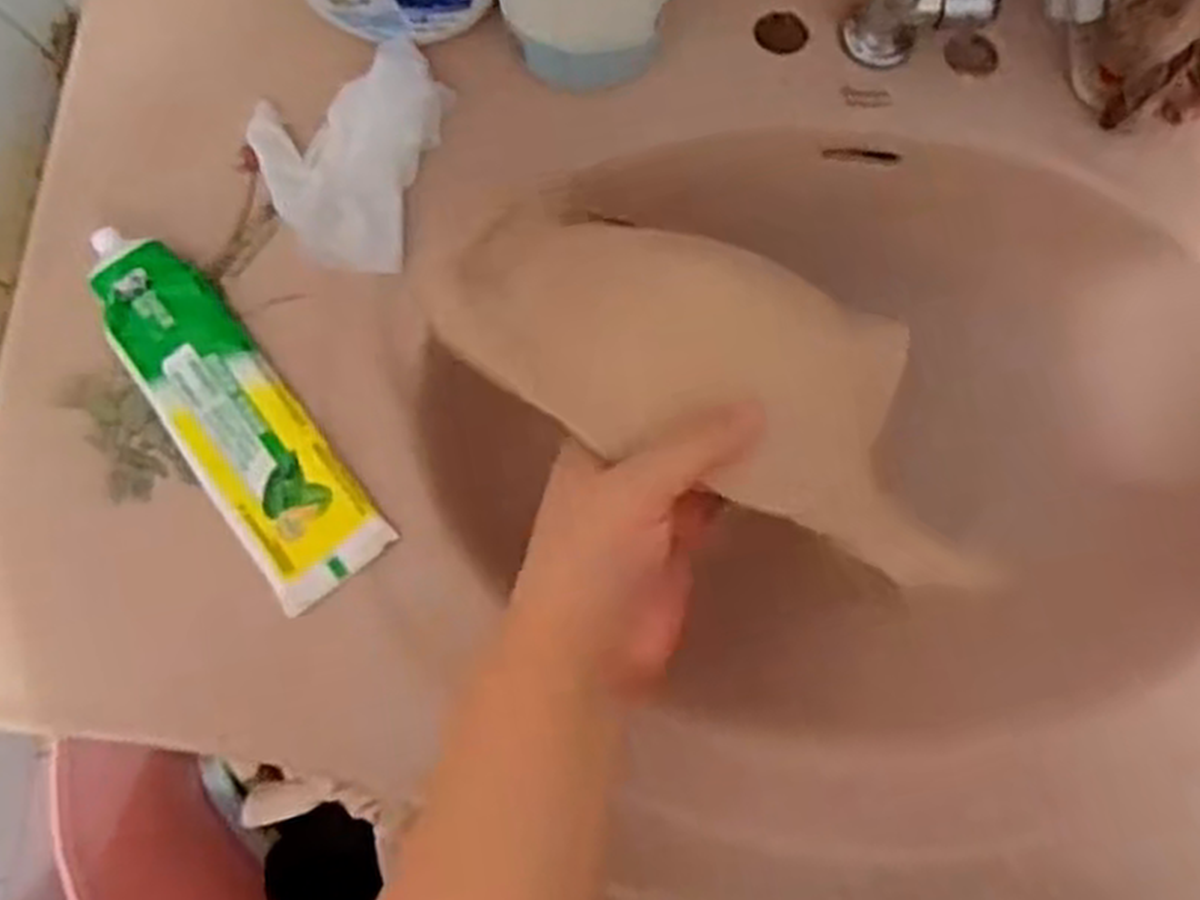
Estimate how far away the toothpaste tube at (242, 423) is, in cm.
52.5
